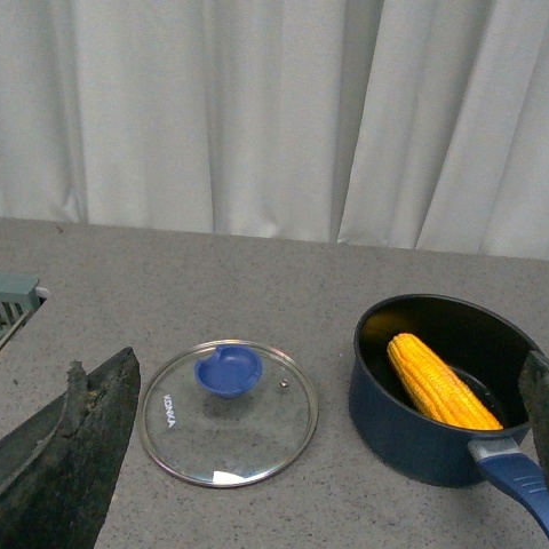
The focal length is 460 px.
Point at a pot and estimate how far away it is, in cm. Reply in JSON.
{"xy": [482, 345], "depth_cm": 46.0}
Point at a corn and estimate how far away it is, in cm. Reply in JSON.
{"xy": [443, 399], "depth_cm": 38.8}
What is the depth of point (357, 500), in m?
0.373
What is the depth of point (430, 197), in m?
0.685
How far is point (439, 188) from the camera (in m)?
0.658
